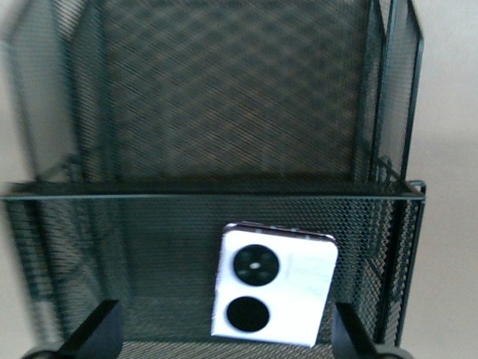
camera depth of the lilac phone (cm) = 24.5
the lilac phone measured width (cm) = 7.7
